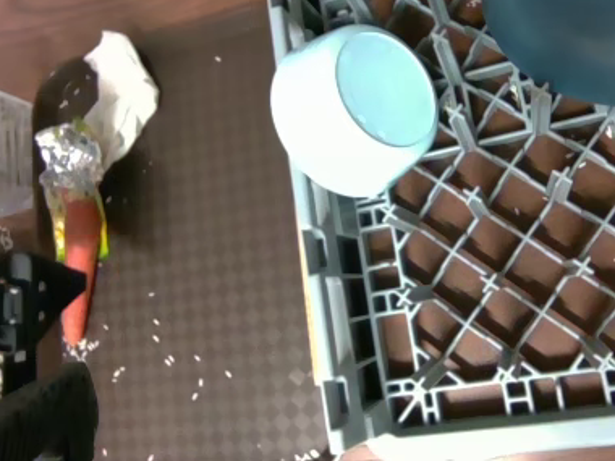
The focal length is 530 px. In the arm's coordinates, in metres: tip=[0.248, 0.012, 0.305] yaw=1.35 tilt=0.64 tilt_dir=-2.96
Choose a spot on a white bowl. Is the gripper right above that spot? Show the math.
White bowl: pixel (352, 86)
Going straight down, the gripper lands at: (494, 321)
Gap right in the image ≈ -0.075 m
Gap up in the image ≈ 0.147 m
Image right, in the arm's axes = (cos(yaw), sin(yaw)) = (cos(1.35), sin(1.35)) = (0.219, 0.976)
Image up, in the arm's axes = (-sin(yaw), cos(yaw)) = (-0.976, 0.219)
Move = gap right × image right + gap up × image up = -0.075 × (0.219, 0.976) + 0.147 × (-0.976, 0.219) = (-0.160, -0.041) m
Goal = tip + move = (0.248, 0.012) + (-0.160, -0.041) = (0.088, -0.029) m
Distance to move = √((-0.160)² + (-0.041)²) = 0.165 m
Lined up (within 0.02 m)? 0.165 ≥ 0.02, so no
